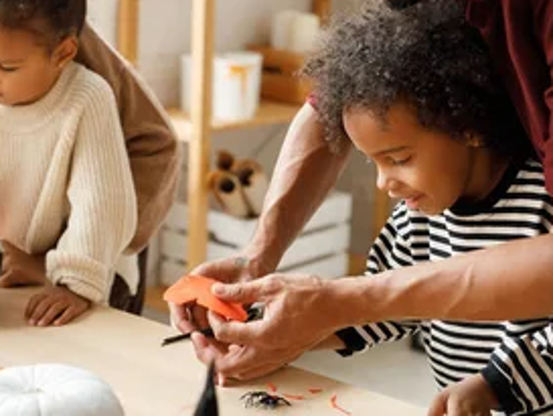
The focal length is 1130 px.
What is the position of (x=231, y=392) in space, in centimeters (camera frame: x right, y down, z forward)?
(-5, 21, 130)

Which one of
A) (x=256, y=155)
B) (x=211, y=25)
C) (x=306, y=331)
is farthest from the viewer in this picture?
(x=256, y=155)

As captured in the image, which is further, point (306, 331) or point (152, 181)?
point (152, 181)

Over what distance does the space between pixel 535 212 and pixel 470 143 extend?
0.11m

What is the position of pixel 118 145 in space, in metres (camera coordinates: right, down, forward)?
(-0.23, -0.09, 1.64)

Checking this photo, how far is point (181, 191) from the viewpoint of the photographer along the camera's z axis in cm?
326

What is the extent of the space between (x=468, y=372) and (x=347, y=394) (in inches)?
7.6

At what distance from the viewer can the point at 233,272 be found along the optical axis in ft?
4.65

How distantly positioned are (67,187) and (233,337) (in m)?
0.50

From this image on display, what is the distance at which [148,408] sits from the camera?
49.2 inches

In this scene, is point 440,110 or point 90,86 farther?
point 90,86

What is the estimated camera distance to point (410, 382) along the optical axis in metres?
3.10

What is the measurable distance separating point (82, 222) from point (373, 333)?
0.45m

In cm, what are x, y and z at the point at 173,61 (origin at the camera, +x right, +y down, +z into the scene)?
(-29, -41, 315)

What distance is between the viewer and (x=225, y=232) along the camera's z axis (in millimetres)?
3056

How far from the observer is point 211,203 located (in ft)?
10.4

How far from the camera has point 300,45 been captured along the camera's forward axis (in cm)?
332

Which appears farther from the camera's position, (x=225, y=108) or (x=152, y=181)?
(x=225, y=108)

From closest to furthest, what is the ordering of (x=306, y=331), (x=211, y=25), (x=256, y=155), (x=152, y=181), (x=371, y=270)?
(x=306, y=331) → (x=371, y=270) → (x=152, y=181) → (x=211, y=25) → (x=256, y=155)

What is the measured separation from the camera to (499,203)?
137cm

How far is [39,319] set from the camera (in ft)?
4.89

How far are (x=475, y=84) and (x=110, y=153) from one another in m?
0.58

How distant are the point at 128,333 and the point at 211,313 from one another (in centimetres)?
20
